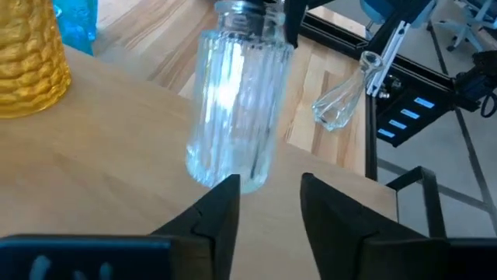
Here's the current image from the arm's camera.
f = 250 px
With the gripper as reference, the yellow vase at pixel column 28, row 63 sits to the left.
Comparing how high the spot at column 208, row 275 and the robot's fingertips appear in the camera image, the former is lower.
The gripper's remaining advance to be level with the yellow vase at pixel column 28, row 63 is 3.6 centimetres.
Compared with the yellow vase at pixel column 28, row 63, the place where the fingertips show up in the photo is lower.
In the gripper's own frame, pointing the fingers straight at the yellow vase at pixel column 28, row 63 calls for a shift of 12.3 centimetres left and 5.0 centimetres up.
